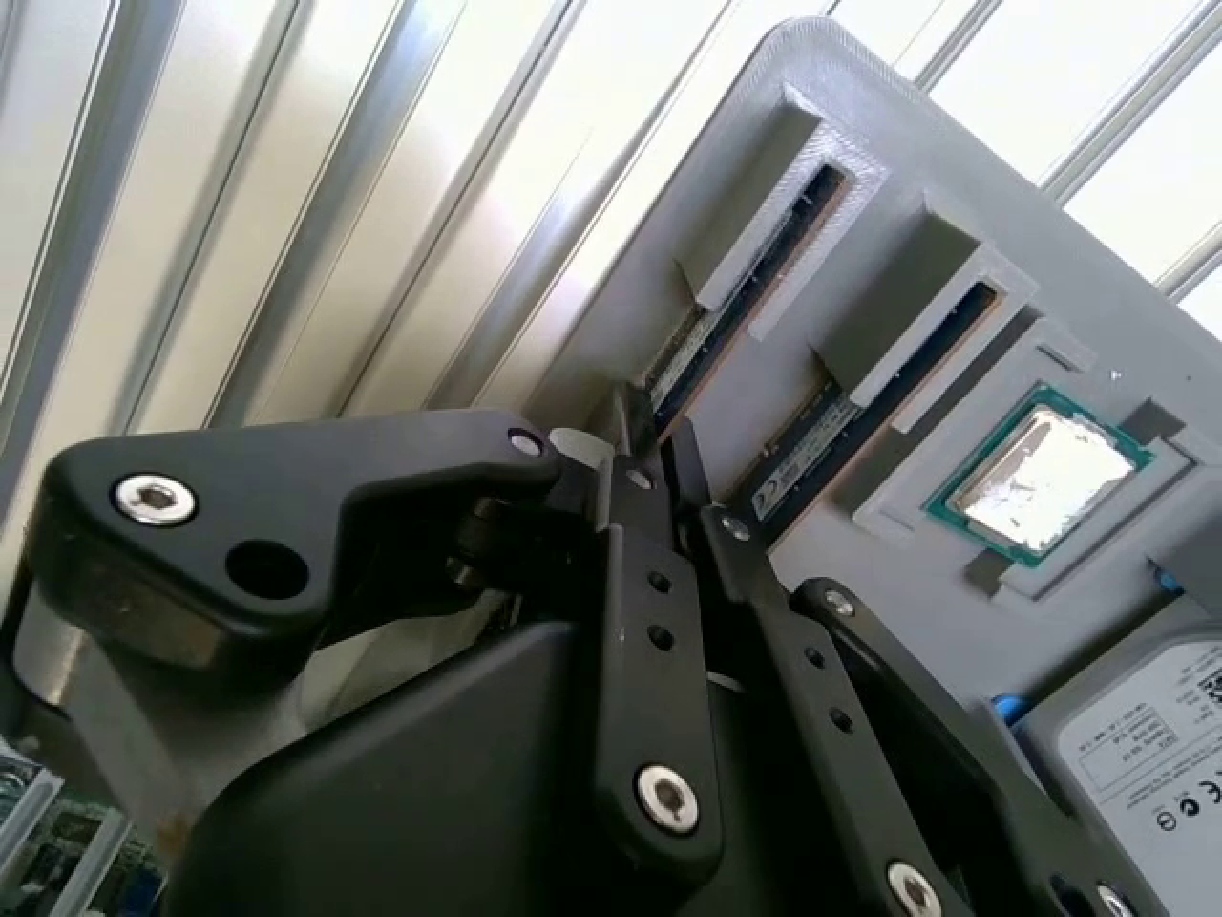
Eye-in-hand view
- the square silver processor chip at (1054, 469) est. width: 3 centimeters.
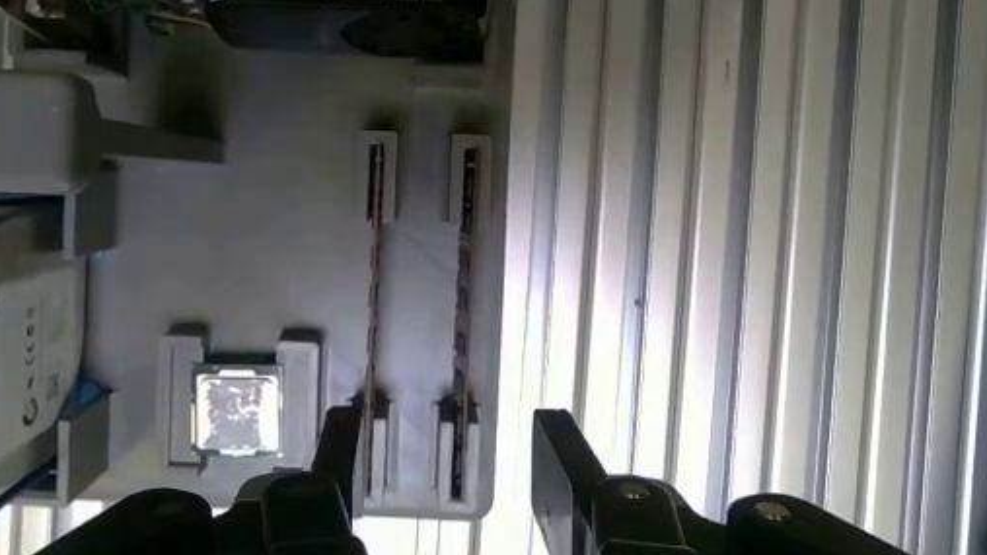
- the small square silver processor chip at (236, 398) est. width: 4 centimeters.
